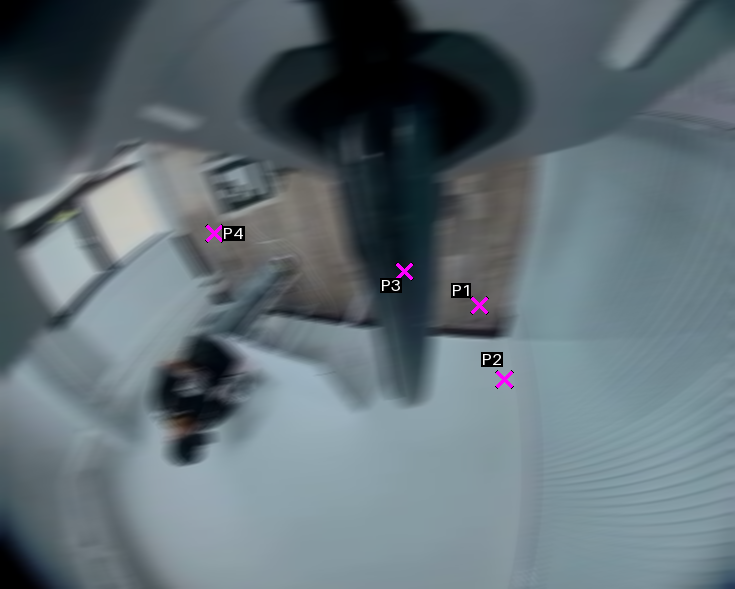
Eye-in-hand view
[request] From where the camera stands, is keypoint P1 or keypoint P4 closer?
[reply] keypoint P1
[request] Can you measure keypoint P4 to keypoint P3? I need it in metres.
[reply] 2.12 m
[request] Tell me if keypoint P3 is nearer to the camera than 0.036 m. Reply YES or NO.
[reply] NO
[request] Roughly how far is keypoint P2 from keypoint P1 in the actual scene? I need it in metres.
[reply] 0.48 m
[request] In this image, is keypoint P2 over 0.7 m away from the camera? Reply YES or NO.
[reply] YES
